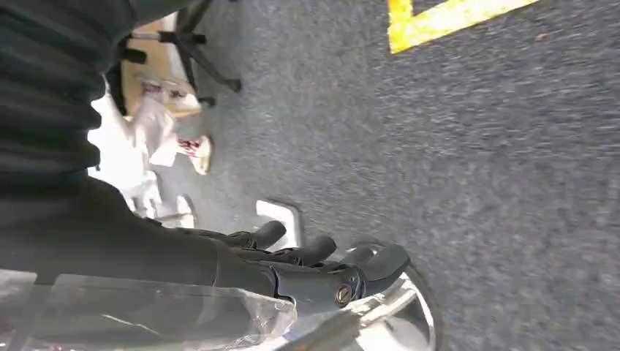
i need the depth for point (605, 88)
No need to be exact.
Approximately 46 centimeters.
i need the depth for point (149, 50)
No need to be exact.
Approximately 158 centimeters.
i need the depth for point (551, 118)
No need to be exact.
Approximately 52 centimeters.
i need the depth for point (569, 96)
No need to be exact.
Approximately 50 centimeters.
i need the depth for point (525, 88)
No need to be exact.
Approximately 55 centimeters.
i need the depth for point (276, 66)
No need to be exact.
Approximately 118 centimeters.
